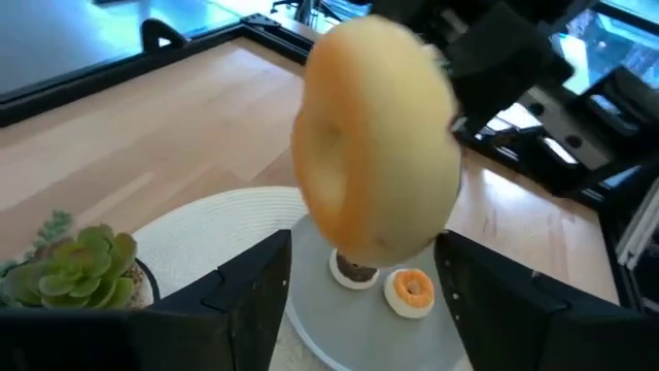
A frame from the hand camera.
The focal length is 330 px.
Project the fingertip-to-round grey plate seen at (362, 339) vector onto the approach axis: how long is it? 13.6 centimeters
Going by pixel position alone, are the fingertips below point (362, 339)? no
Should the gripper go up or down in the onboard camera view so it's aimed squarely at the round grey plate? down
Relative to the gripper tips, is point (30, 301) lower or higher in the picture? lower
